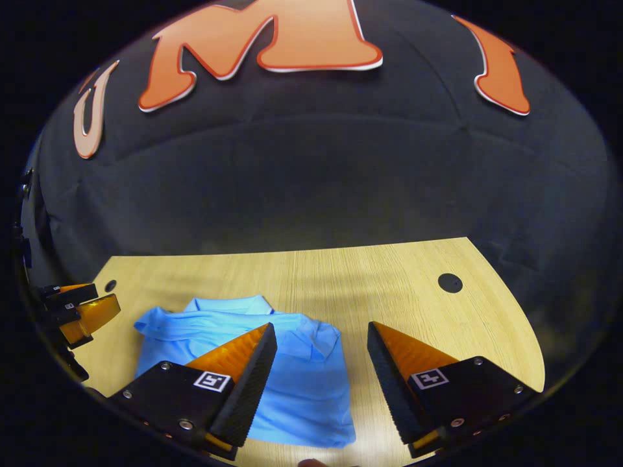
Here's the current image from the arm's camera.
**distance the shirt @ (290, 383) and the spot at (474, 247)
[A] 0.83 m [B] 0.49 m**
[B]

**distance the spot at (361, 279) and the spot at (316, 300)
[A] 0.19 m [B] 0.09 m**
[B]

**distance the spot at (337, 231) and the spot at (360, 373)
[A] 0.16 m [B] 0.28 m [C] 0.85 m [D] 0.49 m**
[B]

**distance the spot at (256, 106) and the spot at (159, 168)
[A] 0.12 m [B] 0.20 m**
[B]

